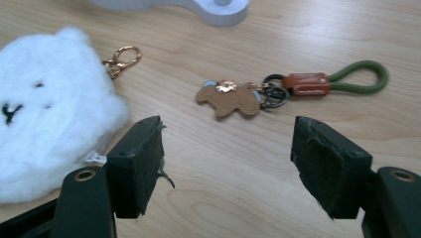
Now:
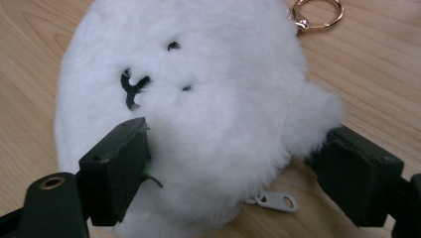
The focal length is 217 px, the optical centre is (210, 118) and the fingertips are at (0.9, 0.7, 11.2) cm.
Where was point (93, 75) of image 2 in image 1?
out of view
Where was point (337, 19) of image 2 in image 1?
[136, 57]
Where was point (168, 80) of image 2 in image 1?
[34, 104]
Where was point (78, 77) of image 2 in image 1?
out of view
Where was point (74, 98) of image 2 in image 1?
out of view
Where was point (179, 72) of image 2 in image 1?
[41, 99]
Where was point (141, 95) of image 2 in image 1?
[16, 115]
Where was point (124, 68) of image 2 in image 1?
[4, 102]
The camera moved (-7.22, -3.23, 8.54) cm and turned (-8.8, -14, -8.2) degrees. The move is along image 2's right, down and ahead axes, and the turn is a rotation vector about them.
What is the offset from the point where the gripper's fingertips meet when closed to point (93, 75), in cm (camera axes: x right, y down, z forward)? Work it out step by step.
Match in image 1: out of view, so can't triangulate
Depth by eye ~ 11.7 cm
Right of the camera = (x - centre x) * depth / focal length = (93 - 210) * 11.7 / 217 = -6.3 cm
Down from the camera = (y - centre y) * depth / focal length = (75 - 118) * 11.7 / 217 = -2.3 cm
From the fingertips = (right, down, depth) - fingertips = (-6.3, -2.3, 11.7) - (0.9, 0.7, 11.2) = (-7.2, -3.0, 0.5) cm
Would closing now pinch that exact spot? no
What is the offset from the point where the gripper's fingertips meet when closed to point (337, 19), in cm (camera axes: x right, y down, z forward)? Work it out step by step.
Match in image 1: (136, 57)
Lens distortion: small
Without the rotation = (136, 57) rotated by (8.8, 14, 8.2) degrees = (201, 16)
Shift in x = 201 - 337 = -136 px
Pixels from centre = 201 - 210 = -9 px
Depth = (focal length * move right - pixels from centre * move ahead) / shift = (217 * (-7.22) - (-9) * 8.54) / (-136) = (-1566.74 - (-76.86)) / (-136) = -1489.88 / (-136) = 11.0 cm
Right of the camera = (x - centre x) * depth / focal length = (337 - 210) * 11.0 / 217 = 6.4 cm
Down from the camera = (y - centre y) * depth / focal length = (19 - 118) * 11.0 / 217 = -5.0 cm
From the fingertips = (right, down, depth) - fingertips = (6.4, -5.0, 11.0) - (0.9, 0.7, 11.2) = (5.5, -5.7, -0.2) cm
Would closing now pinch that exact spot? no
